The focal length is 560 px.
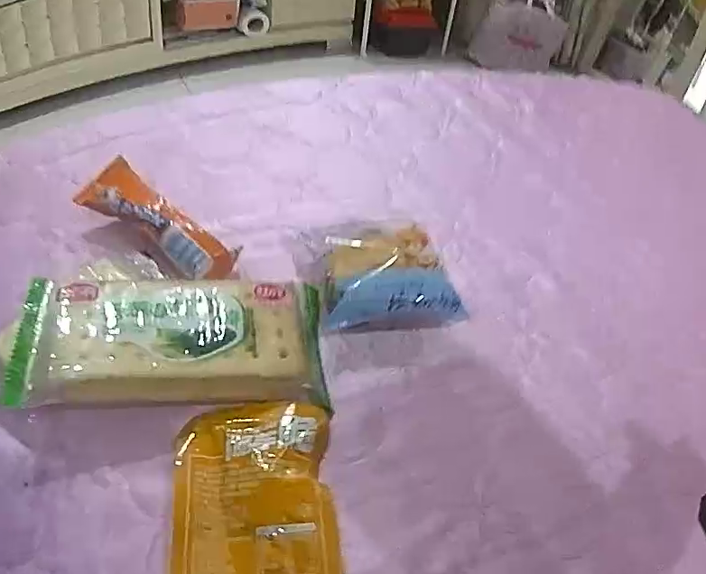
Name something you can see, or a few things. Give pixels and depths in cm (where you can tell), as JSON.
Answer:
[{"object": "green-edged cracker pack", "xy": [155, 344], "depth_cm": 20.7}, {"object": "yellow pouch", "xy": [259, 533], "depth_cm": 17.5}, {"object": "orange pack", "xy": [155, 222], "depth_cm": 26.0}, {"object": "blue-and-clear bag", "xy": [390, 276]}]

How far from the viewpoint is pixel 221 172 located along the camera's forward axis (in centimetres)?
33.9

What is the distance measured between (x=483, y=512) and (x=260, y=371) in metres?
0.104

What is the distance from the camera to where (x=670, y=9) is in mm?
2035

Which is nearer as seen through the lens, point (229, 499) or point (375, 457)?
point (229, 499)

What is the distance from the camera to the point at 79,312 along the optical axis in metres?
0.208

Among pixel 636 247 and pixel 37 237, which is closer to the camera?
pixel 37 237

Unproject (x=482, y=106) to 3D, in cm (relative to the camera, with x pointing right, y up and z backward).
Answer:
(11.1, 16.2, -45.9)

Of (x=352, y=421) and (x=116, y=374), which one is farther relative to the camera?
(x=352, y=421)

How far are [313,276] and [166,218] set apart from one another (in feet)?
0.258

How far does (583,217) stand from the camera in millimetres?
358

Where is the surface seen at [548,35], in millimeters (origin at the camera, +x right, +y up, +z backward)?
(630, 861, -1618)

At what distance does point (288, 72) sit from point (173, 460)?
1.467m

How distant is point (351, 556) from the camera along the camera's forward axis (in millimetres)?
179

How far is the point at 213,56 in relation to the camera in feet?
5.057

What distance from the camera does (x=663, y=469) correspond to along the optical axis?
221 mm

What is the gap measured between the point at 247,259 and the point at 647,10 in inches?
97.83

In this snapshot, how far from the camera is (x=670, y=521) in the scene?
0.664 ft
